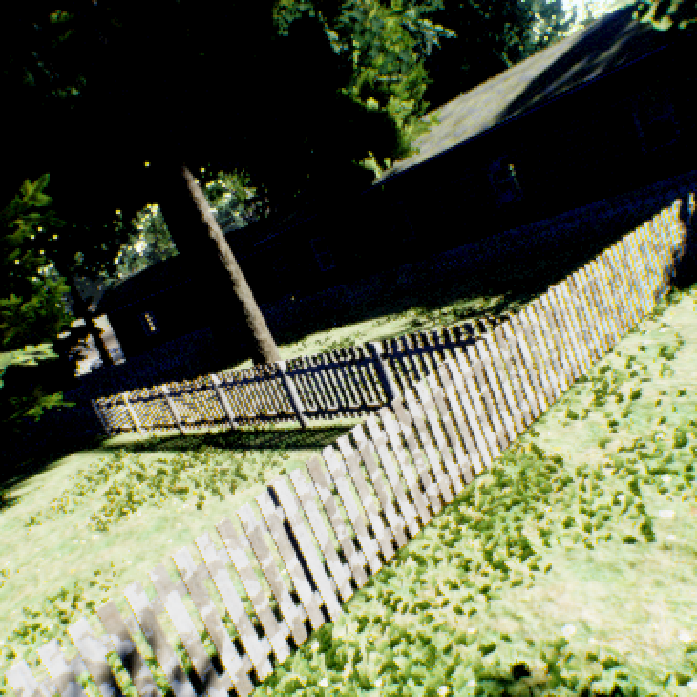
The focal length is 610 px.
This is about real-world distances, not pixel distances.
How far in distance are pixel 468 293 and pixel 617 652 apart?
16.0m

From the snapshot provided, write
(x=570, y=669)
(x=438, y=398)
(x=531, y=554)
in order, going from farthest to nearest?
(x=438, y=398), (x=531, y=554), (x=570, y=669)

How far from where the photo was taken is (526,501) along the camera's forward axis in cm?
579

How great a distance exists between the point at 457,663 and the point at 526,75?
22725mm

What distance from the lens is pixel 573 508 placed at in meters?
5.39

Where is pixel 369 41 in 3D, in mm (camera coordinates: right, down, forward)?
(757, -11537, 23504)

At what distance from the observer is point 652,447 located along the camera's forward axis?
5912 millimetres

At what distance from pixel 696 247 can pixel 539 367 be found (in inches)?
243

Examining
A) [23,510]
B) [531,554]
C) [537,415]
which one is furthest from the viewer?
[23,510]

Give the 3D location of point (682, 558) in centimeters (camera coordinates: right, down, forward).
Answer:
(232, 147, 429)

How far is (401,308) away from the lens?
21.6 m

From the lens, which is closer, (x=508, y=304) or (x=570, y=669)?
(x=570, y=669)

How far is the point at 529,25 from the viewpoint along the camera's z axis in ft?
115

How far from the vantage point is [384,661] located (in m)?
4.30

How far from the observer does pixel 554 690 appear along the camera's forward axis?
359cm

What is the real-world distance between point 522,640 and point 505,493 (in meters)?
2.06

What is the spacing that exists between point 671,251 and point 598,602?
8472 mm

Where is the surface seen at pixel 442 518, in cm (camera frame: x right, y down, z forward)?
(91, 168, 598)

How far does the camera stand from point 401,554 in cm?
561

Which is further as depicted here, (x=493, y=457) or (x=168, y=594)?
(x=493, y=457)

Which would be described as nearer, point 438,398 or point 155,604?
point 155,604

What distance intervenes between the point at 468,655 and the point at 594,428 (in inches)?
139

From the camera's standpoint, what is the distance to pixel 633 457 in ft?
19.3
